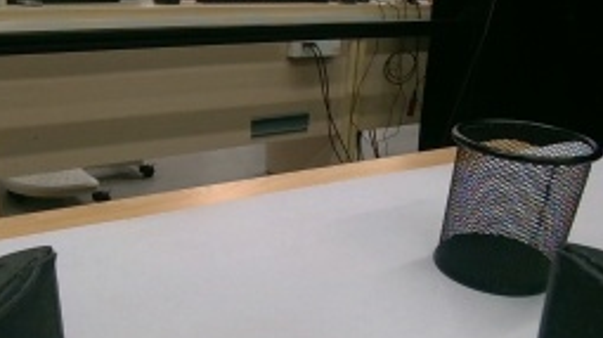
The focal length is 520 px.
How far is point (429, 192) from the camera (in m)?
0.511
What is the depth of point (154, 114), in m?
1.487
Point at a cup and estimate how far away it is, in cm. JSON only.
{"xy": [523, 159], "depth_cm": 30.0}
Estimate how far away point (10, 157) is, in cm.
137.5
